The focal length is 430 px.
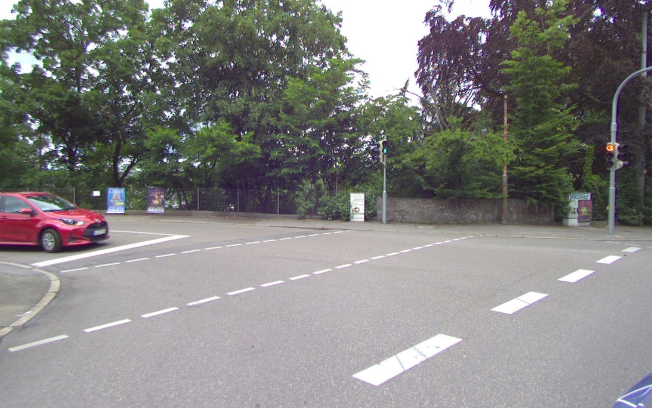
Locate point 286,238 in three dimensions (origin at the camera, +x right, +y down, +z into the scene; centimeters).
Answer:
(-122, 101, 1291)

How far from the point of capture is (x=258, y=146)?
17.5 m

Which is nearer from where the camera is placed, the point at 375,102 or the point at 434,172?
the point at 434,172

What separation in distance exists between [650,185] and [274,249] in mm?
18662

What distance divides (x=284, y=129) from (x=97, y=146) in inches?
460

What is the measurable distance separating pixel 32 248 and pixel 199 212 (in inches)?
360

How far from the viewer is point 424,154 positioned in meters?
18.1

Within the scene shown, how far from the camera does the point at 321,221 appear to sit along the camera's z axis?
1783 cm

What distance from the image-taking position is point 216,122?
1823cm

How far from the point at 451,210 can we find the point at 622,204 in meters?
7.99

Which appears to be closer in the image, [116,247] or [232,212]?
[116,247]

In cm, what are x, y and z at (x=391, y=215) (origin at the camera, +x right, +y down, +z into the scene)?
(270, 43, 1830)

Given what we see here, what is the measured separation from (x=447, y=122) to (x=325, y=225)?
8285mm

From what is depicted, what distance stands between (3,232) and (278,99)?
11869 mm

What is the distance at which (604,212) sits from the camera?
20.4m

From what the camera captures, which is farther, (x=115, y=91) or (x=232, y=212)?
(x=115, y=91)

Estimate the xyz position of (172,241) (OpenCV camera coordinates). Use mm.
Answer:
(-4430, 1040, 12020)

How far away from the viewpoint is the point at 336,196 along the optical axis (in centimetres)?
1842

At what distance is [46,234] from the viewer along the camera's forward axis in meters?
10.2

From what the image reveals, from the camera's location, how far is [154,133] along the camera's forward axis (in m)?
18.7

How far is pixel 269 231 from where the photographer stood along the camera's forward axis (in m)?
14.9

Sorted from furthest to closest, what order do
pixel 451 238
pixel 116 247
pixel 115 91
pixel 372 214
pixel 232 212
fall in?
1. pixel 115 91
2. pixel 232 212
3. pixel 372 214
4. pixel 451 238
5. pixel 116 247

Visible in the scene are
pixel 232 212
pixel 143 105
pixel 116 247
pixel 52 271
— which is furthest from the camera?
pixel 143 105
